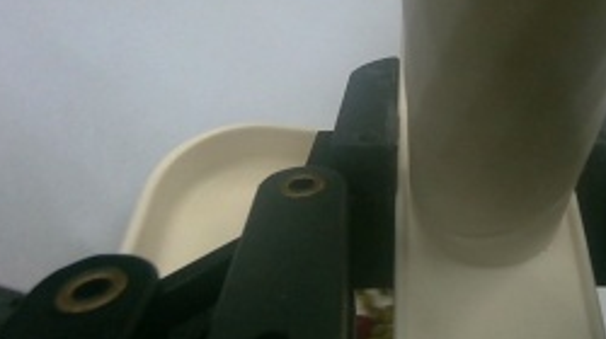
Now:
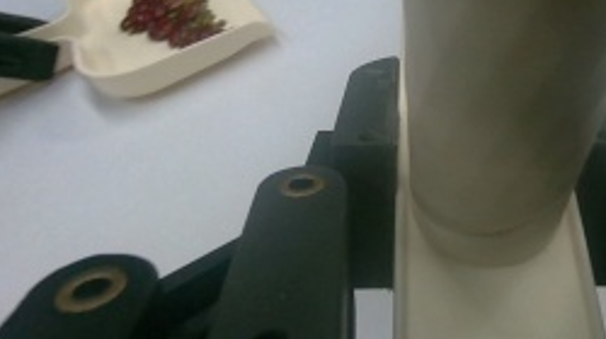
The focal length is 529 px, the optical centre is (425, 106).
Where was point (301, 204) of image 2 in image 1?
on the gripper
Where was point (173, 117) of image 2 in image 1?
hidden
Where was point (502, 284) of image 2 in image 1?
moved
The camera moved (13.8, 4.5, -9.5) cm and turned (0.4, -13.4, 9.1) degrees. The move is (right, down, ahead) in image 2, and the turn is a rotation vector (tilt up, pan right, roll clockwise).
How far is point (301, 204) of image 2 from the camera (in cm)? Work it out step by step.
Same point in image 1: it moves with the camera, so can't triangulate
Depth ≈ 7.0 cm
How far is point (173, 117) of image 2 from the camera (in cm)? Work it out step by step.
Same point in image 1: hidden, so can't triangulate
Depth ≈ 27.7 cm
